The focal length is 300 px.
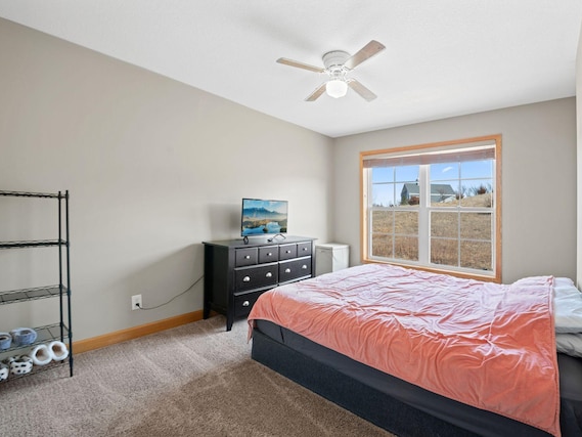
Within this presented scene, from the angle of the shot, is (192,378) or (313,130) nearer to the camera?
(192,378)

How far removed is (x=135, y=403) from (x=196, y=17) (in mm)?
2554

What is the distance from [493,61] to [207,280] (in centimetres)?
347

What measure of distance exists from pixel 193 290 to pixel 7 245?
162cm

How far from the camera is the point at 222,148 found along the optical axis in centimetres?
359

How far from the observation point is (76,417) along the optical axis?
184cm

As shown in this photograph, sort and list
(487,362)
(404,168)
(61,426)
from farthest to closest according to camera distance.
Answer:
(404,168)
(61,426)
(487,362)

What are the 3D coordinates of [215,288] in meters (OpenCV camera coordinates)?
(-0.82, 0.76, 3.32)

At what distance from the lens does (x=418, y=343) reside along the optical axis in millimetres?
1534

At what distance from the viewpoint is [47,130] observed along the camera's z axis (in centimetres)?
244

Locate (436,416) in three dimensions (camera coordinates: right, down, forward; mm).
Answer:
(718, 973, 1453)

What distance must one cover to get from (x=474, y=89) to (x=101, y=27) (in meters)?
3.37

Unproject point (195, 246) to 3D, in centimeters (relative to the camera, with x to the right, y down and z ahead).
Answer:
(-104, 30, 338)

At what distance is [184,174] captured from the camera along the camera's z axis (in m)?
3.26

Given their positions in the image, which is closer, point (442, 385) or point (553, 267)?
point (442, 385)

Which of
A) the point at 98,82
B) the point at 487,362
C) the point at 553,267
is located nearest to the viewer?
the point at 487,362

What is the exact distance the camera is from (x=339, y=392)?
1865mm

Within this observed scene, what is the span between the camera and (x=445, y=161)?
4.01 metres

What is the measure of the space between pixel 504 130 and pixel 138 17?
12.8ft

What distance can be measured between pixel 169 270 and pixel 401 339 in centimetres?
242

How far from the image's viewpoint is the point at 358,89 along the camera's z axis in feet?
8.59

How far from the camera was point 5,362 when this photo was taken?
221 cm

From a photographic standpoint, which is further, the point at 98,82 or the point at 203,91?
the point at 203,91
